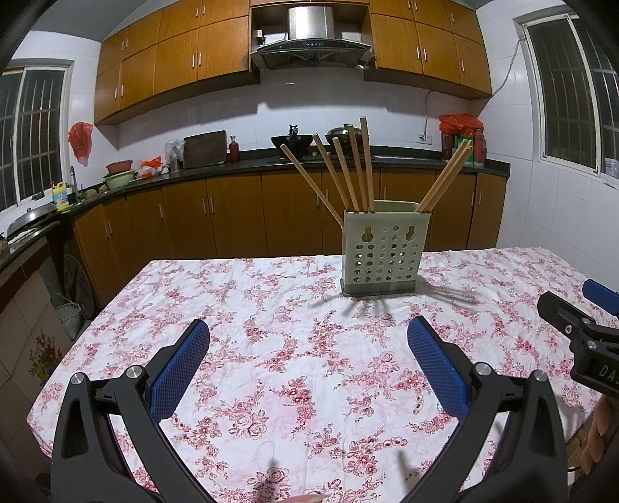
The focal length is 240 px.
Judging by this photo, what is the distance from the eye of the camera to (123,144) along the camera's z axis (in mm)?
1755

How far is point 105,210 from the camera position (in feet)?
4.02

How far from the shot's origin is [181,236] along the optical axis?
5.206ft

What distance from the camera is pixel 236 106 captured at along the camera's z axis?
1.72 m

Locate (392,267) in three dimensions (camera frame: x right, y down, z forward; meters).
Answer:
(0.133, 0.025, 0.365)

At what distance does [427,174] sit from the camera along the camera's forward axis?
1.42m

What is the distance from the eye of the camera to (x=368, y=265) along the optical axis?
0.36 meters

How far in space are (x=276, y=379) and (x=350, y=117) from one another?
202.7cm

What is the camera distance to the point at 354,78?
1625 mm

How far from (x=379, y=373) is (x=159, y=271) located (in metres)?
0.49

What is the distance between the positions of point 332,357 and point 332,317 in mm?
76

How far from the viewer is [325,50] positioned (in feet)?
3.97

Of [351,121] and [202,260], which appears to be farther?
[351,121]

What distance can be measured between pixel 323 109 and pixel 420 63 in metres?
0.91

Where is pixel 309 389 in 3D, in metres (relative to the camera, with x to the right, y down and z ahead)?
(0.001, 0.149, 0.229)

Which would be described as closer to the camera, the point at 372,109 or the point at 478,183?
the point at 478,183

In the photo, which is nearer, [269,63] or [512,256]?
[512,256]

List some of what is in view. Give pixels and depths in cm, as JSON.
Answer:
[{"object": "pale green perforated utensil holder", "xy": [383, 252], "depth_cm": 35.1}, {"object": "floral cloth", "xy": [293, 348], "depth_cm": 28.6}]
